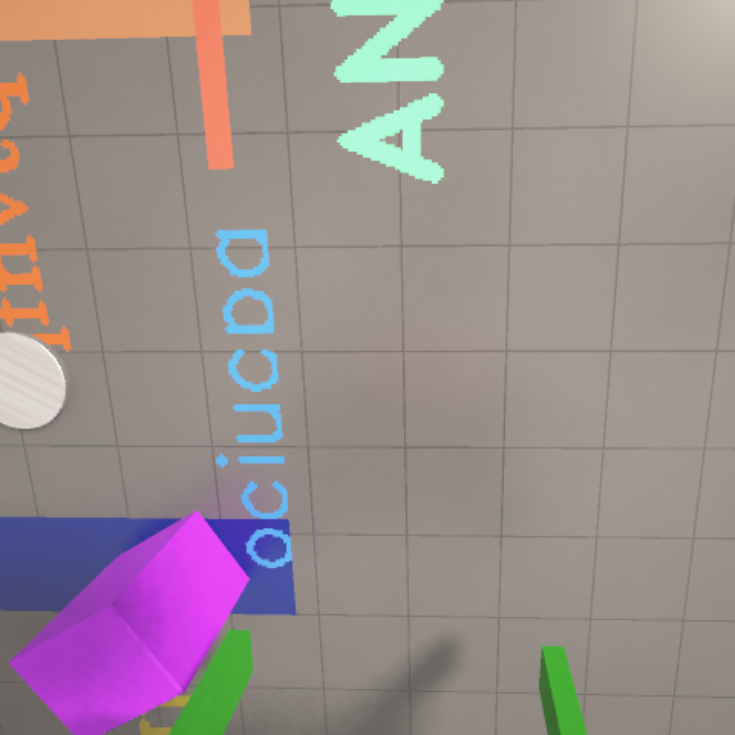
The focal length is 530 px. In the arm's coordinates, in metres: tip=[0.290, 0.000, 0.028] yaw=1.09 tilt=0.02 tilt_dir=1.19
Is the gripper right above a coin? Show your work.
Coin: at (19, 380)
Going straight down, the gripper lands at: (402, 583)
Offset right in the picture ≈ -0.084 m
Offset up in the picture ≈ 0.049 m
Picture right, in the arm's axes = (cos(yaw), sin(yaw)) = (cos(1.09), sin(1.09)) = (0.462, 0.887)
Picture up, in the arm's axes = (-sin(yaw), cos(yaw)) = (-0.887, 0.462)
Move = offset right × picture right + offset up × picture up = -0.084 × (0.462, 0.887) + 0.049 × (-0.887, 0.462) = (-0.082, -0.052) m
New position = tip + move = (0.290, 0.000) + (-0.082, -0.052) = (0.208, -0.052) m
Length of the move = √((-0.082)² + (-0.052)²) = 0.097 m
Lined up (within 0.02 m)? 0.097 ≥ 0.02, so no
